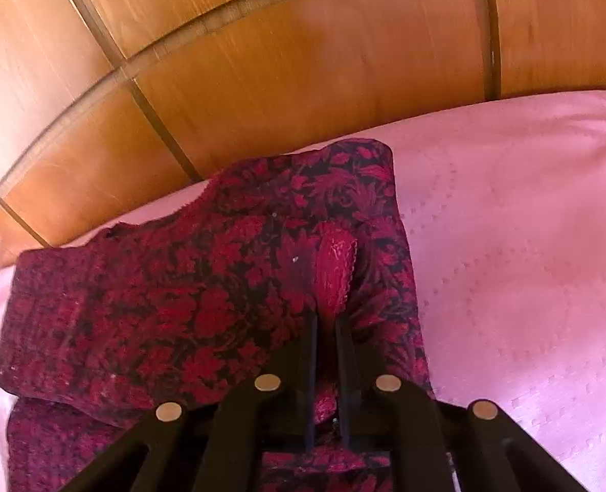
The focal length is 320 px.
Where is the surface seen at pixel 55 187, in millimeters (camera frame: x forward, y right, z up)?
(365, -380, 89)

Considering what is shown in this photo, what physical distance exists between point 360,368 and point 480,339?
87 millimetres

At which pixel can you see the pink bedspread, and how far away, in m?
(565, 262), 0.134 m

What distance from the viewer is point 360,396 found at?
73mm

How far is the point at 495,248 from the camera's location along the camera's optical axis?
0.16 metres

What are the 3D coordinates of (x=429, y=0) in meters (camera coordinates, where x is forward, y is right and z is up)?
(0.223, 0.124, 0.247)

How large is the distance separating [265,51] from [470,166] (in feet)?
0.73

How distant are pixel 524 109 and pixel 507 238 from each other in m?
0.17

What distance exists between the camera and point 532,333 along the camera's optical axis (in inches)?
4.78

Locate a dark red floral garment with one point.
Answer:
(197, 308)

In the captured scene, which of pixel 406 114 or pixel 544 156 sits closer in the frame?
pixel 544 156

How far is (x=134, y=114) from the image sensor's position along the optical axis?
0.31 meters

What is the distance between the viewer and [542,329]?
0.393 ft

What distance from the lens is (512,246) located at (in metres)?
0.15

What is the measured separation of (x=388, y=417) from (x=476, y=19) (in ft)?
1.21

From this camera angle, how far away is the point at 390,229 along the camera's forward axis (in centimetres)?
14.8

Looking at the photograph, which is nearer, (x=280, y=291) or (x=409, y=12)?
(x=280, y=291)

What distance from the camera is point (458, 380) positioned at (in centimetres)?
12.5

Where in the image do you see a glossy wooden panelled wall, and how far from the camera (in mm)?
(268, 32), 255 mm

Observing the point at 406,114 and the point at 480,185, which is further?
the point at 406,114
